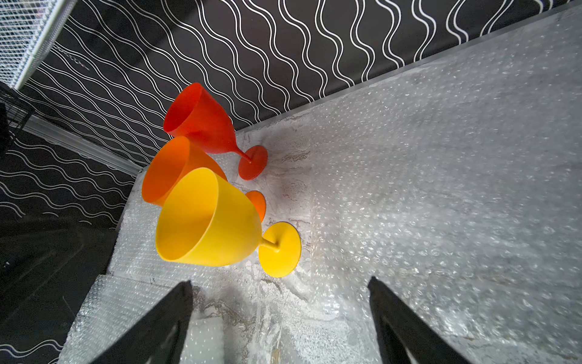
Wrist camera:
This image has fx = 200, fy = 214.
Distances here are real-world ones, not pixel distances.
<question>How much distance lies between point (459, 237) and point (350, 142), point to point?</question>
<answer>174 mm</answer>
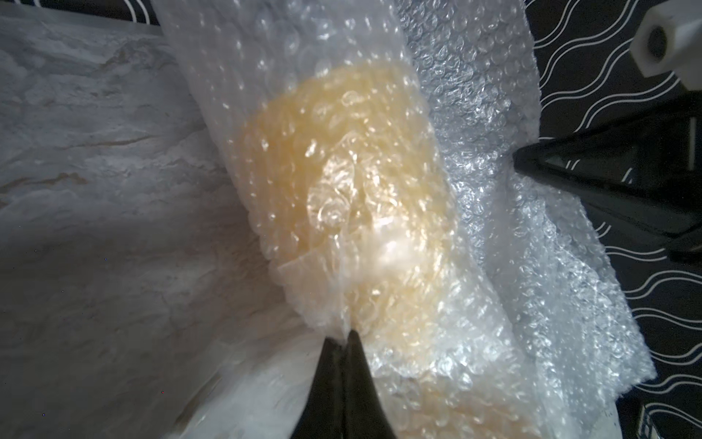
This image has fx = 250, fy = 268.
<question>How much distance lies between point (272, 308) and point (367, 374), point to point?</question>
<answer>83 mm</answer>
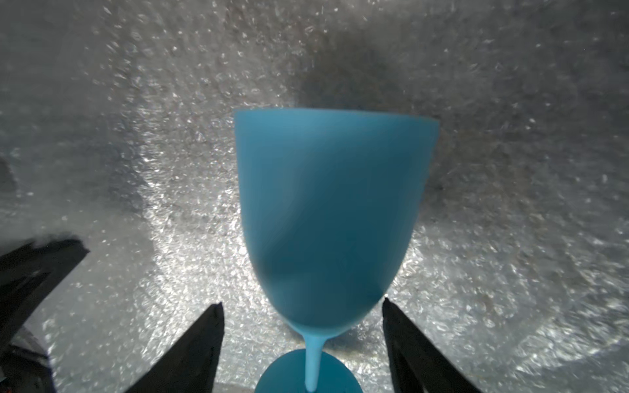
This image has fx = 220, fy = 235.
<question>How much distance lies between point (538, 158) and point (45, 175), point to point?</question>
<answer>389 mm</answer>
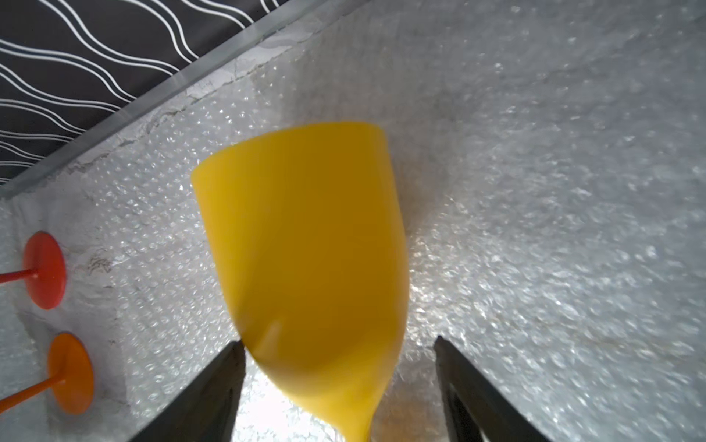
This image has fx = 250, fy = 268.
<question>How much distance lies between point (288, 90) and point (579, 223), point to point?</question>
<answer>170 mm</answer>
